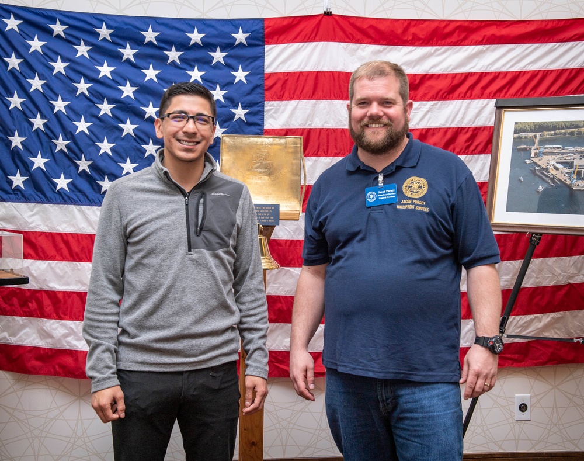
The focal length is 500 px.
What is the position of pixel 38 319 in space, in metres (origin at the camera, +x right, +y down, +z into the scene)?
(-1.27, 0.45, 2.49)

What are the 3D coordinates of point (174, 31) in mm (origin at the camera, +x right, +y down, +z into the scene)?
(-593, -1000, 2498)

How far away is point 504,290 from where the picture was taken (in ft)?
8.48

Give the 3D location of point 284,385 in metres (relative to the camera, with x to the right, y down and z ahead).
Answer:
(-0.04, 0.83, 2.66)

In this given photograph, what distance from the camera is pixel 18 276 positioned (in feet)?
5.74

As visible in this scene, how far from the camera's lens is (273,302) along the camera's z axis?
2570 millimetres

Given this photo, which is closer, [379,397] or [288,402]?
[379,397]

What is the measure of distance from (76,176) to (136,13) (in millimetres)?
900

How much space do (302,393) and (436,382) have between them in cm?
40

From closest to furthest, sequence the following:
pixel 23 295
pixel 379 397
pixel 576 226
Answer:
pixel 379 397 < pixel 576 226 < pixel 23 295

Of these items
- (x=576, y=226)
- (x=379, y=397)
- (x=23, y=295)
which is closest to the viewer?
(x=379, y=397)

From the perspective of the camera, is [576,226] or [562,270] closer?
[576,226]

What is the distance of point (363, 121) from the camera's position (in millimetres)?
1438

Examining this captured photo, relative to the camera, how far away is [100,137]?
248 centimetres

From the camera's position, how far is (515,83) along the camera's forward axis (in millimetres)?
2566

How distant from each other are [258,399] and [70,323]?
1.38 meters

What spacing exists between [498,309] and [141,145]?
6.14 ft

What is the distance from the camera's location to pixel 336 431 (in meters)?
1.46

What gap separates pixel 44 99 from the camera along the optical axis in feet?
8.05

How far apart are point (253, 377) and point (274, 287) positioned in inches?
41.5

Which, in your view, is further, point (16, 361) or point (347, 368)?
point (16, 361)

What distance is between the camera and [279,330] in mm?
2568

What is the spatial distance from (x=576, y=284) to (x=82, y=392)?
2645 mm
